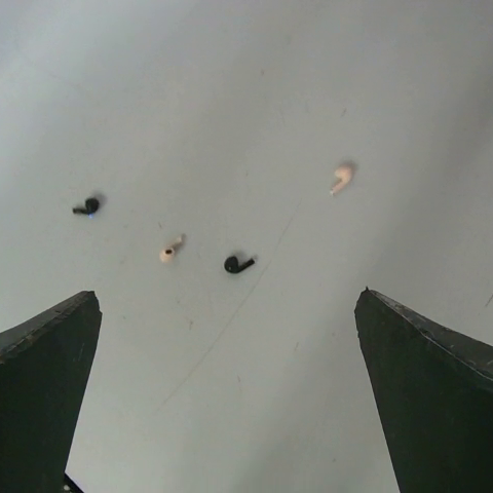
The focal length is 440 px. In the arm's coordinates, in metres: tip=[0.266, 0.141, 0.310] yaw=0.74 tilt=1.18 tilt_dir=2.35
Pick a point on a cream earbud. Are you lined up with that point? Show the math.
Cream earbud: at (168, 252)
Where the gripper would land if lowered vertically: (254, 354)
Offset right in the image ≈ -0.087 m
Offset up in the image ≈ 0.104 m
Image right, in the arm's axes = (cos(yaw), sin(yaw)) = (cos(0.74), sin(0.74)) = (0.738, 0.674)
Image up, in the arm's axes = (-sin(yaw), cos(yaw)) = (-0.674, 0.738)
Move = offset right × image right + offset up × image up = -0.087 × (0.738, 0.674) + 0.104 × (-0.674, 0.738) = (-0.134, 0.018) m
New position = tip + move = (0.266, 0.141) + (-0.134, 0.018) = (0.132, 0.159) m
Distance to move = √((-0.134)² + 0.018²) = 0.135 m
Lined up (within 0.02 m)? 0.135 ≥ 0.02, so no
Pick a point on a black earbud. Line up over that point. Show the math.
Black earbud: at (235, 267)
Where the gripper would land if lowered vertically: (254, 354)
Offset right in the image ≈ -0.017 m
Offset up in the image ≈ 0.085 m
Image right, in the arm's axes = (cos(yaw), sin(yaw)) = (cos(0.74), sin(0.74)) = (0.738, 0.674)
Image up, in the arm's axes = (-sin(yaw), cos(yaw)) = (-0.674, 0.738)
Move = offset right × image right + offset up × image up = -0.017 × (0.738, 0.674) + 0.085 × (-0.674, 0.738) = (-0.070, 0.051) m
New position = tip + move = (0.266, 0.141) + (-0.070, 0.051) = (0.196, 0.192) m
Distance to move = √((-0.070)² + 0.051²) = 0.087 m
Lined up already (within 0.02 m)? 0.087 ≥ 0.02, so no
